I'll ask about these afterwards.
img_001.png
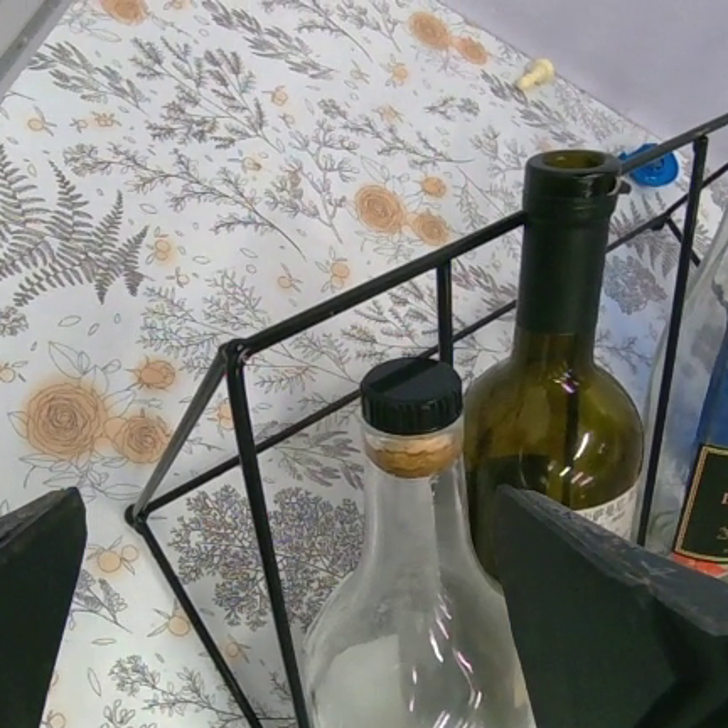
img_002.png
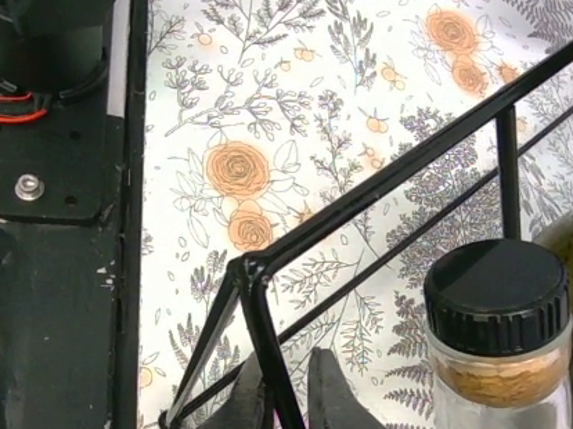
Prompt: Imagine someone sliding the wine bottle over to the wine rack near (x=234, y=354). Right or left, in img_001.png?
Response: Left.

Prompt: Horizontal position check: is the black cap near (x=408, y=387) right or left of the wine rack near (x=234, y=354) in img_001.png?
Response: Right.

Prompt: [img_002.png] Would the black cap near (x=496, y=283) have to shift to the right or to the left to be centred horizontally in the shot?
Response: Left.

